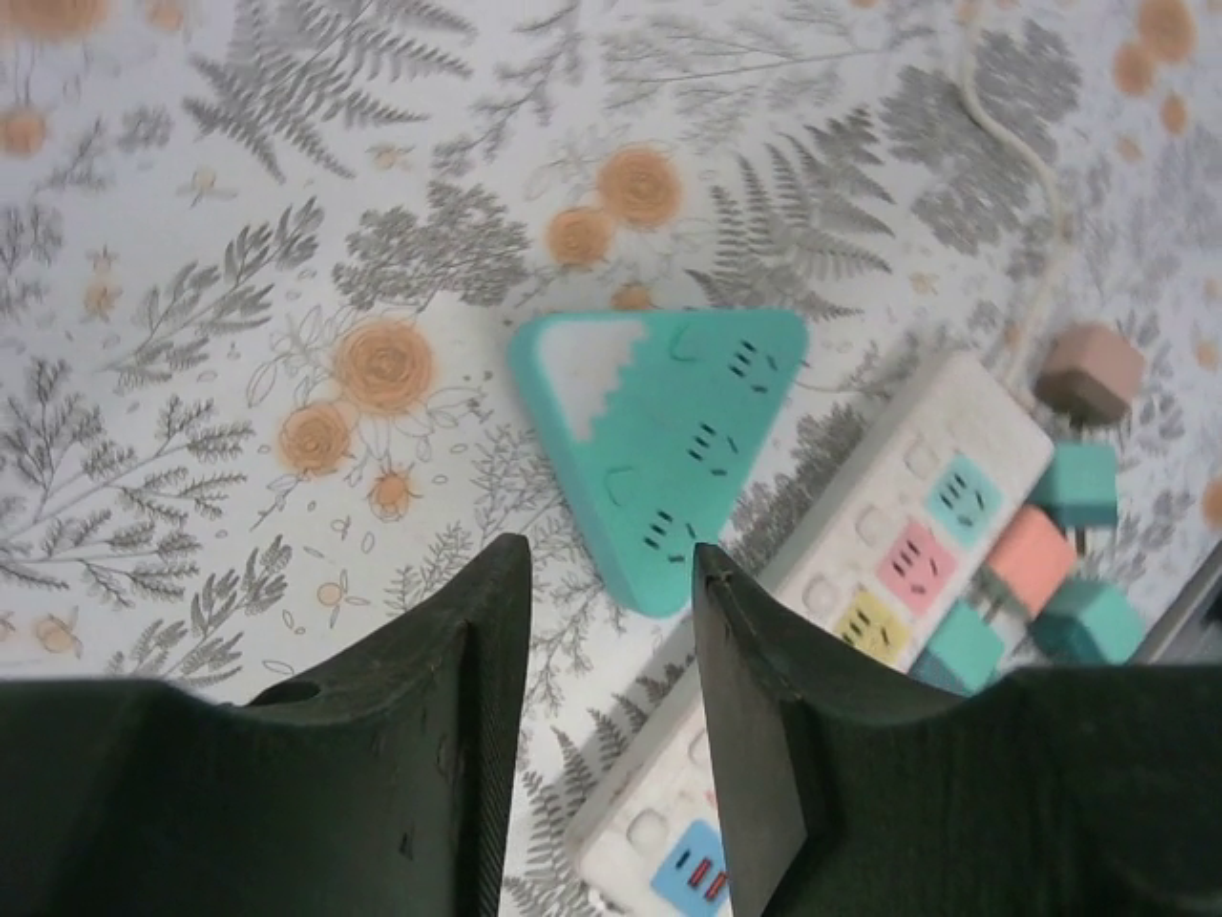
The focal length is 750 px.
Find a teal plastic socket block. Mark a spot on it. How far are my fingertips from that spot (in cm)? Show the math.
Where the fingertips would meet: pixel (610, 554), depth ≈ 14.9 cm
Teal plastic socket block: pixel (655, 405), depth ≈ 30.8 cm
Forward = object depth - fingertip depth = 30.8 - 14.9 = 15.9 cm
Right of the fingertips ≈ 2.0 cm
Down from the fingertips ≈ -4.1 cm
Straight-line distance = sqrt(forward^2 + right^2 + down^2) = sqrt(15.9^2 + 2.0^2 + (-4.1)^2) = 16.5 cm
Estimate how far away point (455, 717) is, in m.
0.08
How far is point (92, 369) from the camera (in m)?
0.29
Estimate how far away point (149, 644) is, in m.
0.29
